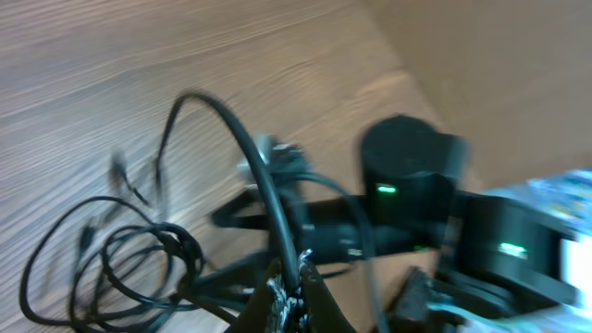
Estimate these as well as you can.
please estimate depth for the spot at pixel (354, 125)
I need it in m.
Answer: 0.669
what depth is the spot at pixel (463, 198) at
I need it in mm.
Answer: 247
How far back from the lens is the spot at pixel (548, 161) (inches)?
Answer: 28.6
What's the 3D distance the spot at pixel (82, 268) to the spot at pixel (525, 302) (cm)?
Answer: 44.8
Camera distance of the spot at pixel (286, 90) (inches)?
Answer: 23.7
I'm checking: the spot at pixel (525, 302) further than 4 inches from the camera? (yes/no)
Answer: yes
